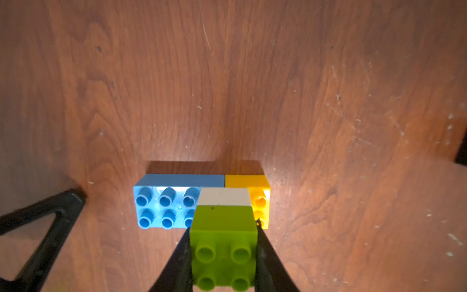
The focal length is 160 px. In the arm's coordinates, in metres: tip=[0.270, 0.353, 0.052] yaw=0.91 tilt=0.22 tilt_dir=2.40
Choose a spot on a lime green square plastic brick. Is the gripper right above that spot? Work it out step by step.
Lime green square plastic brick: at (224, 244)
Where the gripper would land: (229, 238)
Offset right in the image: about -0.002 m
Offset up in the image: about 0.015 m (measured parallel to the ground, though from here the point appears below the landing spot)
Image right, in the arm's axes = (cos(yaw), sin(yaw)) = (cos(0.91), sin(0.91)) = (0.614, 0.790)
Image up, in the arm's axes = (-sin(yaw), cos(yaw)) = (-0.790, 0.614)
Move = offset right * image right + offset up * image up = -0.002 * (0.614, 0.790) + 0.015 * (-0.790, 0.614) = (-0.013, 0.008) m
New position = tip + move = (0.270, 0.353) + (-0.013, 0.008) = (0.257, 0.361) m
Distance to move = sqrt((-0.013)^2 + 0.008^2) = 0.015 m
Lined up (within 0.02 m)? 0.015 < 0.02, so yes
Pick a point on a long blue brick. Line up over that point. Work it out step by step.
Long blue brick: at (162, 202)
Where the gripper would land: (229, 238)
Offset right in the image: about -0.045 m
Offset up in the image: about 0.009 m
Image right, in the arm's axes = (cos(yaw), sin(yaw)) = (cos(0.91), sin(0.91)) = (0.614, 0.790)
Image up, in the arm's axes = (-sin(yaw), cos(yaw)) = (-0.790, 0.614)
Move = offset right * image right + offset up * image up = -0.045 * (0.614, 0.790) + 0.009 * (-0.790, 0.614) = (-0.035, -0.030) m
New position = tip + move = (0.270, 0.353) + (-0.035, -0.030) = (0.235, 0.323) m
Distance to move = sqrt((-0.035)^2 + (-0.030)^2) = 0.046 m
Lined up before moving (within 0.02 m)? 0.046 >= 0.02, so no
